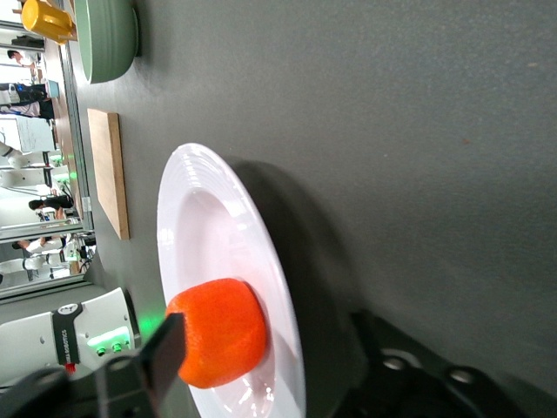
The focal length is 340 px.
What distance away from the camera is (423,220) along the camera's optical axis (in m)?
0.12

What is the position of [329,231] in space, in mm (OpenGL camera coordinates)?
(24, -11, -169)

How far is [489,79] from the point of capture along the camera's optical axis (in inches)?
3.96

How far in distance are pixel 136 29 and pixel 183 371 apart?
15.40 inches

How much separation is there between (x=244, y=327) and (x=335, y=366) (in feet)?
0.19

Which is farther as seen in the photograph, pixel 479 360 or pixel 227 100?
pixel 227 100

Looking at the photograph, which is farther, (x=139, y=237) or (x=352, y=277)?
(x=139, y=237)

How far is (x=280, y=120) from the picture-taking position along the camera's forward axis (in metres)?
0.19

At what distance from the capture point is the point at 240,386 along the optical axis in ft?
0.79

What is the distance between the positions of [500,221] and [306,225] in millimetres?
97

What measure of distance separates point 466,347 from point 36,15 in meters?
0.97

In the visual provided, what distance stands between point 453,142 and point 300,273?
4.40 inches

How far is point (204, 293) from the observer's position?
21.6cm

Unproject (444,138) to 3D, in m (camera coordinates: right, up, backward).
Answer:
(0.055, 0.025, -0.114)

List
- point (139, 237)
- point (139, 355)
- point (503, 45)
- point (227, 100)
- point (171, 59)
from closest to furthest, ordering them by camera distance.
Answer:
point (503, 45) → point (139, 355) → point (227, 100) → point (171, 59) → point (139, 237)

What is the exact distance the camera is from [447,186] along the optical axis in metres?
0.12

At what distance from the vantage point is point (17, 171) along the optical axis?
216.0 centimetres

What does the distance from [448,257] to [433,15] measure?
8.3cm

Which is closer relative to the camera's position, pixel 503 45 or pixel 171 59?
pixel 503 45

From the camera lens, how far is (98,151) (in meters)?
0.76

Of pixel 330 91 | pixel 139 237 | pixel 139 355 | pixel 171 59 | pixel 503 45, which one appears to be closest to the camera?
pixel 503 45

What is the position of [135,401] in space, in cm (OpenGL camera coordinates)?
(-3.7, -4.9, -8.5)

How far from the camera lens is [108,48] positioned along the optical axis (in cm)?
37.6
